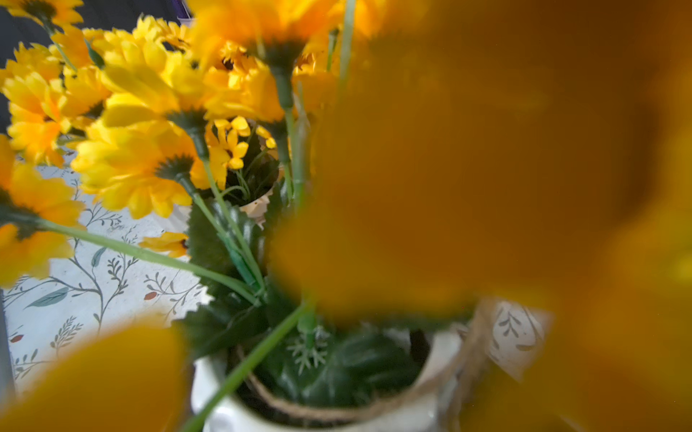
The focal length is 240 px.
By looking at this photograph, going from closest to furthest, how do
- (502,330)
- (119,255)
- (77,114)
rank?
(77,114), (502,330), (119,255)

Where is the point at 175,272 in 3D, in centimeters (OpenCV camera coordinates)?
(-14.9, 5.3, 22.7)

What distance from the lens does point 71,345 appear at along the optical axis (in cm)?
19.3

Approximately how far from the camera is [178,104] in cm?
7.8

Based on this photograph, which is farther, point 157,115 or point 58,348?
point 58,348

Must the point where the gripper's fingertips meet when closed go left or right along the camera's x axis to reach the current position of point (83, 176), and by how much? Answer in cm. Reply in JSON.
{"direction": "left", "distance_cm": 9.0}

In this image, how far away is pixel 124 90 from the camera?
0.251 feet

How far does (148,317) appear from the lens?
20.1 centimetres

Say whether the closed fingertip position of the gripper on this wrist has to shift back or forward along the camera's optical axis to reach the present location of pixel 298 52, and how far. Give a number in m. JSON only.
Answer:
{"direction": "back", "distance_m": 0.027}

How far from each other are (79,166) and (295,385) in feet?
0.331

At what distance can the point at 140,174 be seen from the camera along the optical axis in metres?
0.090

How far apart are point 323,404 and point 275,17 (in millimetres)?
93

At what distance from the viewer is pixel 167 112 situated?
8.0 centimetres

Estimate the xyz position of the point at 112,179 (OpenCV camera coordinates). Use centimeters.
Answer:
(-8.1, -1.1, 8.8)

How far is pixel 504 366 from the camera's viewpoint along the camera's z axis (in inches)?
6.43

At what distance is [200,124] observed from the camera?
0.265 feet

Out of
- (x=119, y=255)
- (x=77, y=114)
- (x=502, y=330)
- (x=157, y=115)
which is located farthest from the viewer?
(x=119, y=255)

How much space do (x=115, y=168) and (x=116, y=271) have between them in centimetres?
20.7

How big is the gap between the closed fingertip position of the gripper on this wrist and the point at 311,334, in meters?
0.026

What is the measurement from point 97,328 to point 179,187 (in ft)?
0.633

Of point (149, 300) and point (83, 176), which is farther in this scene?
point (149, 300)

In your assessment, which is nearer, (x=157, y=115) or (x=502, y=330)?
(x=157, y=115)

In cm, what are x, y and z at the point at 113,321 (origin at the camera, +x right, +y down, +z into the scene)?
(-18.4, 8.5, 20.1)

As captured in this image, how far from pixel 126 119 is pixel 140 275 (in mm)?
204

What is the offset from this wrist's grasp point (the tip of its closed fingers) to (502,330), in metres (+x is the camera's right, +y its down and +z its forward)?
(0.121, 0.030, 0.082)

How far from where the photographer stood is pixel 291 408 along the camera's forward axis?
6.2 centimetres

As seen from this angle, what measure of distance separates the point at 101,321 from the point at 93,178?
0.187m
